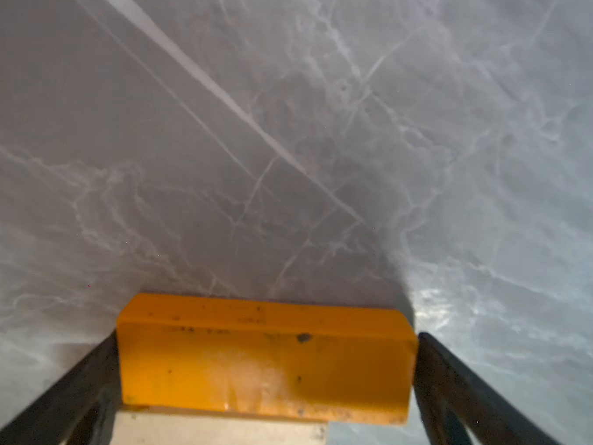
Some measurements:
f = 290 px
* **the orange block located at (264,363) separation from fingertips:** 10 mm
